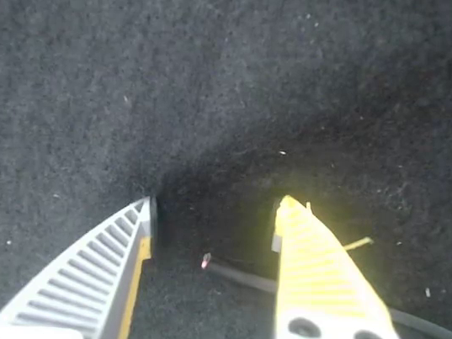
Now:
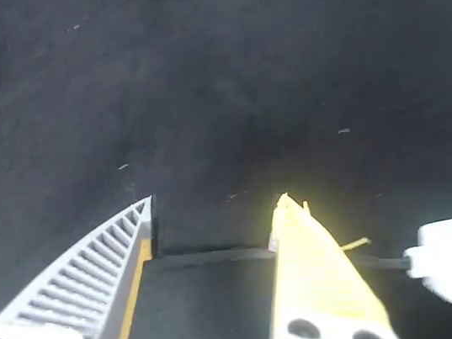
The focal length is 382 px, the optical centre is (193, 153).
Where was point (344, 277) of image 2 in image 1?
on the gripper
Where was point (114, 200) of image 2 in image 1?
[236, 190]
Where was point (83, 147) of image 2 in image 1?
[224, 105]
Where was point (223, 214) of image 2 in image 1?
[369, 259]
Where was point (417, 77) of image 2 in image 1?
out of view
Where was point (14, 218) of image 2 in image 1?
[91, 163]
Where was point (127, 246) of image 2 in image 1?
on the gripper
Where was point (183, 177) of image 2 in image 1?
[341, 196]
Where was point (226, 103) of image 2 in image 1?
[446, 120]
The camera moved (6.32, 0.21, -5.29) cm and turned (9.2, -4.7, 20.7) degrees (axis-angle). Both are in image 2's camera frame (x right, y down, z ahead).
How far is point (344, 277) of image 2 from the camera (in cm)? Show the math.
Match in image 1: it moves with the camera, so can't triangulate
Depth by eye ≈ 8.7 cm
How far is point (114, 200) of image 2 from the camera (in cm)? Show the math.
Match in image 1: (236, 190)
Lens distortion: small
Corrected for the turn = (236, 190) rotated by (-9.2, 4.7, -20.7) degrees = (291, 229)
Disparity in x = 291 − 114 = 177 px
Pixels from centre = 291 − 193 = 98 px
Depth = (focal length × move right − pixels from centre × move ahead) / disparity = (382 × 6.32 − 98 × (-5.29)) / 177 = (2414.24 − (-518.42)) / 177 = 2932.66 / 177 = 16.6 cm
